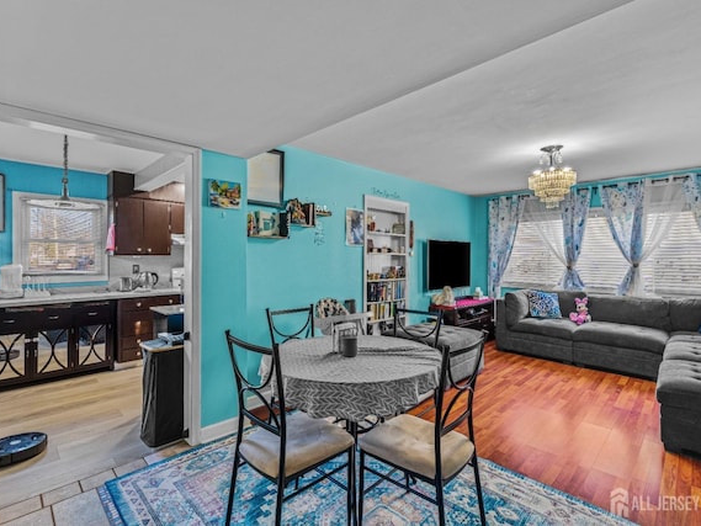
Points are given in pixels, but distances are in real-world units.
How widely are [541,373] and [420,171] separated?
9.30 feet

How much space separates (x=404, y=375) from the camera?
5.86ft

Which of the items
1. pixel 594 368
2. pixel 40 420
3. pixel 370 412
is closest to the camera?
pixel 370 412

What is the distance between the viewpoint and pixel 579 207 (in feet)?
17.8

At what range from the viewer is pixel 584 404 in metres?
3.39

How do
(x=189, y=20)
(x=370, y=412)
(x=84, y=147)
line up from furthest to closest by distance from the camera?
(x=84, y=147)
(x=370, y=412)
(x=189, y=20)

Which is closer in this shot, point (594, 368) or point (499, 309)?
point (594, 368)

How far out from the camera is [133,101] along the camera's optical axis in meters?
1.92

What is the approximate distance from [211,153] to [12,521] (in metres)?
2.43

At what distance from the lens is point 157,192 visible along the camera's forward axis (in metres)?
4.92

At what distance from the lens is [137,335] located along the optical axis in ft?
14.5

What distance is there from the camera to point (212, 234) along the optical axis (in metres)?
2.75

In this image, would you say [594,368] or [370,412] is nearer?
[370,412]

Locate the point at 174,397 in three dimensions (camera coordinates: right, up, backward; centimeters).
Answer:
(-131, -99, -270)

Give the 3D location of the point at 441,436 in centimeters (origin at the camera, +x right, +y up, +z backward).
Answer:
(41, -79, -167)

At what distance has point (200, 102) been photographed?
1.95 m

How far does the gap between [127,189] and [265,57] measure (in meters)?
3.98

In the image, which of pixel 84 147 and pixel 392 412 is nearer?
pixel 392 412

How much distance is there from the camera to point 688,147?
3.70m

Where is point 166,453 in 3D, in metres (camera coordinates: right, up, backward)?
(-1.28, -1.33, -2.53)

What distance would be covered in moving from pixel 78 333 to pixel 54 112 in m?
2.89

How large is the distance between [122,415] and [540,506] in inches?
125

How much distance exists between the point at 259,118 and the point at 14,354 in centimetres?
364
